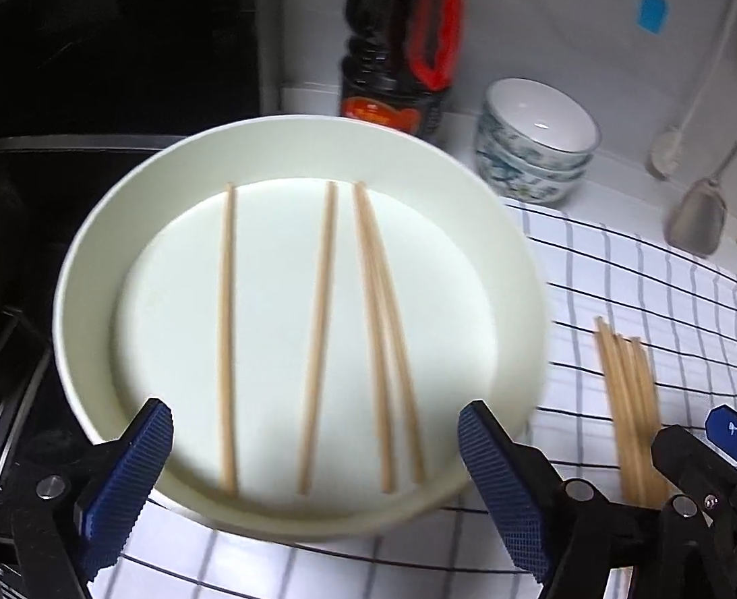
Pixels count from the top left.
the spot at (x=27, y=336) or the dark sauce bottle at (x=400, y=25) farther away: dark sauce bottle at (x=400, y=25)
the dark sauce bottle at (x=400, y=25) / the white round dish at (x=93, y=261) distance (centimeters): 28
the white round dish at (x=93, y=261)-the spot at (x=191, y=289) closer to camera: white round dish at (x=93, y=261)
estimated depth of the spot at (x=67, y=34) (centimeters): 27
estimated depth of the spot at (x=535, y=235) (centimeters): 35
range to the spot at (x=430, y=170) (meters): 0.30
